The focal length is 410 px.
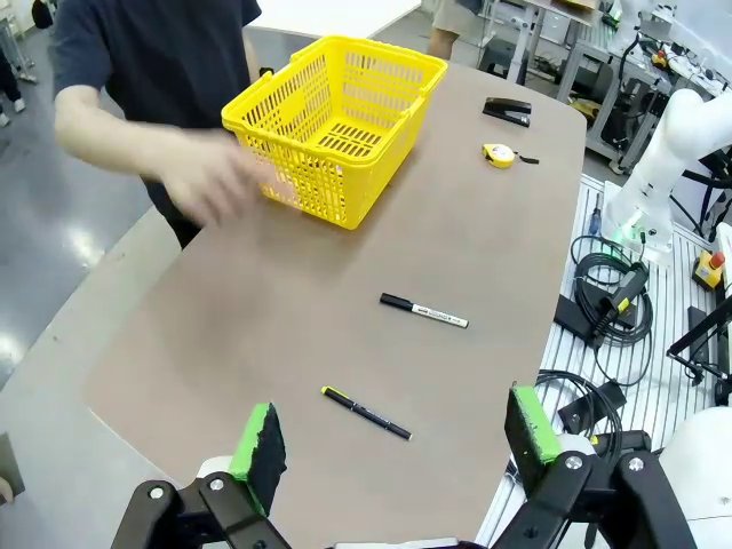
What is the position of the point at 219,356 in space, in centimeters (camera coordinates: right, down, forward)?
(-21.5, 9.1, 55.3)

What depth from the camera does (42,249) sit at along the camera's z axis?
163.0 cm

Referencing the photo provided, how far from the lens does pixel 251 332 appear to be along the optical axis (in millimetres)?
576

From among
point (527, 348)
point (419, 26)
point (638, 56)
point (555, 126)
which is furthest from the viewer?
point (419, 26)

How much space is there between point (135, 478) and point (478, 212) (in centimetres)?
138.8

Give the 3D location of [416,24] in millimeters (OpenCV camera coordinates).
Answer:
(387, -2265, 2983)

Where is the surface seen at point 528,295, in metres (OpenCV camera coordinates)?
(0.258, 0.006, 0.644)

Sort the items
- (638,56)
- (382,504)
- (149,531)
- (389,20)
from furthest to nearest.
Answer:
(638,56) > (389,20) > (382,504) > (149,531)

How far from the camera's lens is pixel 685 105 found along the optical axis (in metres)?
0.655

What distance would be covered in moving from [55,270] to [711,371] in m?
2.471

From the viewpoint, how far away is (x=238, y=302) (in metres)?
0.599

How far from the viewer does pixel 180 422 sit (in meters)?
0.499

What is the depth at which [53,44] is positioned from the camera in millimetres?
420

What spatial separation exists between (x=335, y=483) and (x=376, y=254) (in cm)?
35.6

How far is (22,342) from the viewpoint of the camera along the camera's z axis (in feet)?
4.544

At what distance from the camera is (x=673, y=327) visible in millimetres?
819

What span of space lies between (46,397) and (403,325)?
158.9cm

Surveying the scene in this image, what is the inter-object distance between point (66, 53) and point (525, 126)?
96.7 cm

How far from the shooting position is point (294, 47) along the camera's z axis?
3.970ft

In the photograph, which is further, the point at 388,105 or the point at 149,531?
the point at 388,105

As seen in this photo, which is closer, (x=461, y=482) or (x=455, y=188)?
(x=461, y=482)

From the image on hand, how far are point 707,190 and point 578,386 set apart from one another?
2.179m
